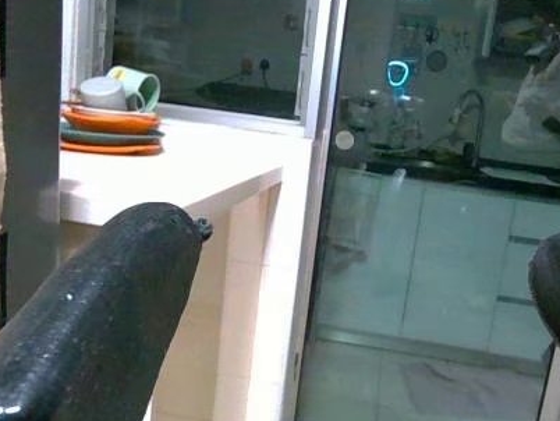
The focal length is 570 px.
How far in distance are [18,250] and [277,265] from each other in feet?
2.421

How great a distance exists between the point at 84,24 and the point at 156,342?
4.191 ft

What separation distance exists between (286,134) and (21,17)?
2.465 feet

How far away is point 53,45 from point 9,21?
0.063m

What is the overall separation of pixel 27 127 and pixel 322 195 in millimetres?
896

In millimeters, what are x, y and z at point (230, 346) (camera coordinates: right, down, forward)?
(-87, 244, 1035)

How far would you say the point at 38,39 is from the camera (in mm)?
483

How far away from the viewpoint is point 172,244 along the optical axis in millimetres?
90

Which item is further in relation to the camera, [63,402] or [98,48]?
[98,48]

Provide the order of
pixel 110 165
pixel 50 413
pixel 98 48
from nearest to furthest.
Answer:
pixel 50 413, pixel 110 165, pixel 98 48

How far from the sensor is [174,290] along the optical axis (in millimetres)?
92

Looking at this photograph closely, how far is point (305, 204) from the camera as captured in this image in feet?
3.849

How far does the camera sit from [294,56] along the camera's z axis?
1189 mm

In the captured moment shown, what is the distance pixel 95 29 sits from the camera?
4.103ft

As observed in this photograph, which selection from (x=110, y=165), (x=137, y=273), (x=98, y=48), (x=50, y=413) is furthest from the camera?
(x=98, y=48)

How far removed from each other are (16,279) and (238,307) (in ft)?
1.905

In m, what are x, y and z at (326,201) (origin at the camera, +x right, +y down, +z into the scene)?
(0.112, -0.021, 1.335)

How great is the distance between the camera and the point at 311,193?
1.190 m

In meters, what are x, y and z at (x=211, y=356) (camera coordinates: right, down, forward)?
(-0.111, 0.237, 0.941)

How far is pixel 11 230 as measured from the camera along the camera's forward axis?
0.482m

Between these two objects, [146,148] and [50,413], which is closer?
[50,413]

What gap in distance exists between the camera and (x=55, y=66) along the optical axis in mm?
513
